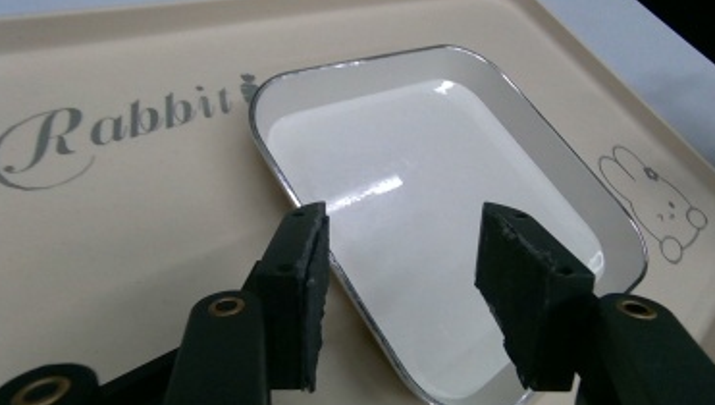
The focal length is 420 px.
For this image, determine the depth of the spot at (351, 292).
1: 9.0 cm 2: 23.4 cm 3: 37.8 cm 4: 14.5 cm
4

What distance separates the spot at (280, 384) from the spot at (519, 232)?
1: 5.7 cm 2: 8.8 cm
1

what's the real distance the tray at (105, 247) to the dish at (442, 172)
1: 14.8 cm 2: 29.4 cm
1

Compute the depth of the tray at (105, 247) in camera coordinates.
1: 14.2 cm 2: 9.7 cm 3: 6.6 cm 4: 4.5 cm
1

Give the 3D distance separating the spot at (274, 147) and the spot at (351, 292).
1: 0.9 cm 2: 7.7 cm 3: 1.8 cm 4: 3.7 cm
2

